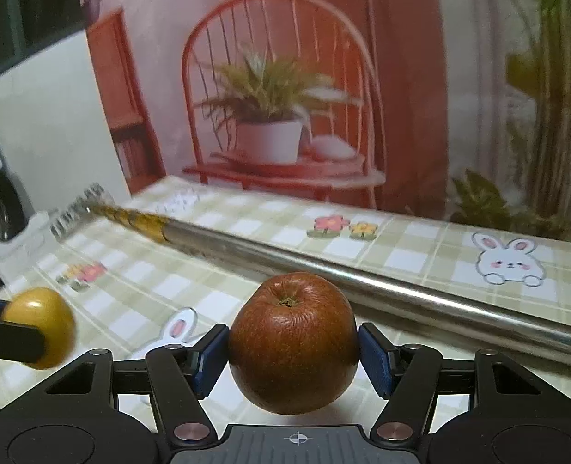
Seen from the camera, the reddish-brown apple near (x=294, y=342) lies at a depth of 10.8 cm.
The range from the camera to pixel (x=377, y=162) is 58.0 cm.
The depth of pixel (x=153, y=107) is 74.3 cm.
Out of pixel (x=279, y=235) and pixel (x=108, y=178), the one further from the camera is pixel (x=108, y=178).
